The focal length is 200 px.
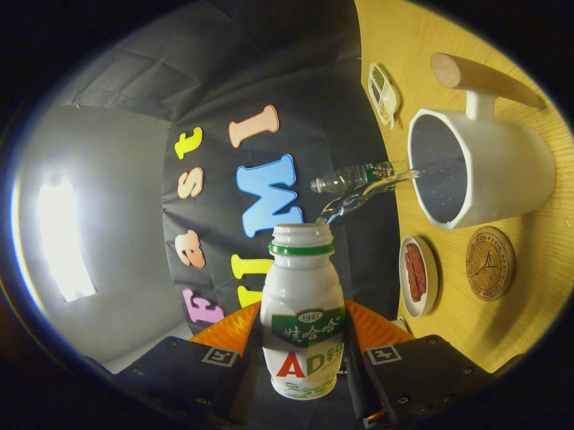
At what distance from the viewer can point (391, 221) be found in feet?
1.998

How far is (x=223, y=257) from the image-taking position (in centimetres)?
89.4

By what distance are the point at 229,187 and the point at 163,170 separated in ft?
2.116

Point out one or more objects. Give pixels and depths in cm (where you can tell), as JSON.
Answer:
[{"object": "cork coaster", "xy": [490, 262]}, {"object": "table", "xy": [540, 262]}, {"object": "small white bottle", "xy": [303, 311], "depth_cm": 8.8}, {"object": "white cup", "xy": [478, 167]}, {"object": "clear stream", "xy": [363, 194]}]

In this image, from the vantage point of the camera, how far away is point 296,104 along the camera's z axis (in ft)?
2.589

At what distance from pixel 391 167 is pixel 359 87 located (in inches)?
28.68

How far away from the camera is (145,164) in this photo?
1.023m

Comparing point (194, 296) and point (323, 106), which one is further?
point (194, 296)

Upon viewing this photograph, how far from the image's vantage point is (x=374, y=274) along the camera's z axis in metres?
0.617

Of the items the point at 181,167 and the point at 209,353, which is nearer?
the point at 209,353

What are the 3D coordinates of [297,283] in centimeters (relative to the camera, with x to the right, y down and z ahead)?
(0.5, 4.0, 9.5)

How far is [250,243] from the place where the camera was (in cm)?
83.7

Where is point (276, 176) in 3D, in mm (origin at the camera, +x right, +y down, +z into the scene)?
(-47, -186, 811)

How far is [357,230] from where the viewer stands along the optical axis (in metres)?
0.652

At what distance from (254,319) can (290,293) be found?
36 millimetres

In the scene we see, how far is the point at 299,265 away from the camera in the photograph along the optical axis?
9.7 centimetres

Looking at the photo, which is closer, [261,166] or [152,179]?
[261,166]

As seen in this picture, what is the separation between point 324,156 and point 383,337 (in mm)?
750
